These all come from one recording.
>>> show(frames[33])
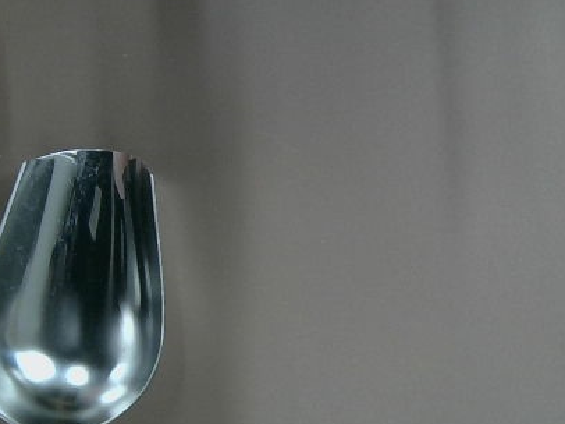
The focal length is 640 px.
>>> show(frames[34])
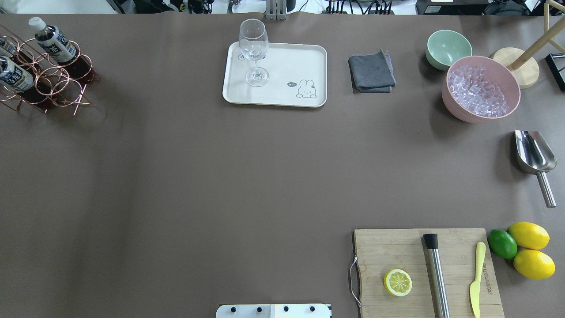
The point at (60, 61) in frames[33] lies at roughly 37 cm from the camera.
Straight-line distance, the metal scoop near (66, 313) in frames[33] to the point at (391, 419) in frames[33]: 18 cm.
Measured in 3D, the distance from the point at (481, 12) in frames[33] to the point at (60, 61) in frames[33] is 23 cm.
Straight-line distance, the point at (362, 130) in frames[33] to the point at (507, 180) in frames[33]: 8 cm.
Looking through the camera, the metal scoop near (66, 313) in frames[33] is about 33 cm away.
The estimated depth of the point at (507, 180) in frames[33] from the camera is 35 cm.
